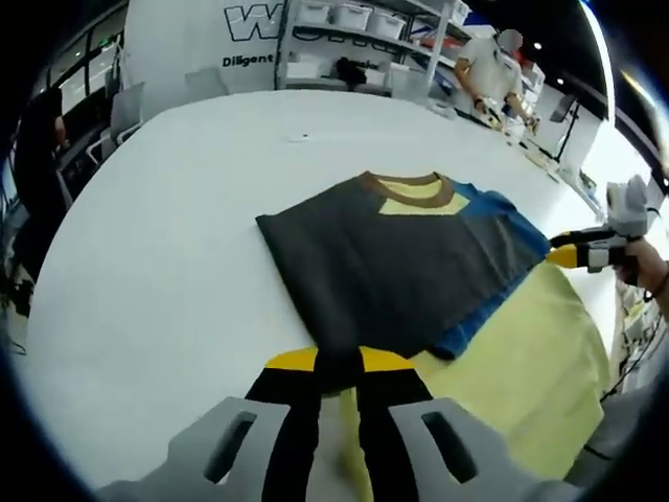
Operator: How far away from the viewer does the brown collar near (409, 186) sit?
Robot: I'd estimate 0.258 metres.
Operator: Depth reading at the dark grey panel near (388, 267)?
Robot: 0.165 metres or so.
Operator: Can you tell how far the white table near (189, 241) is from the camera?
Robot: About 0.162 metres.
Operator: Find the distance between the point at (286, 129) and the camera.
Robot: 0.357 metres or so.
Operator: How far is it from the point at (351, 350) over to the point at (256, 141)?
Robot: 0.330 metres
Operator: Compared with the point at (172, 313), is the point at (438, 111) closer to the camera? Return a boolean.
Robot: false
Operator: Kindly provide the distance between the dark grey panel near (388, 267) and the white table near (189, 241).
Robot: It comes to 0.169 metres.
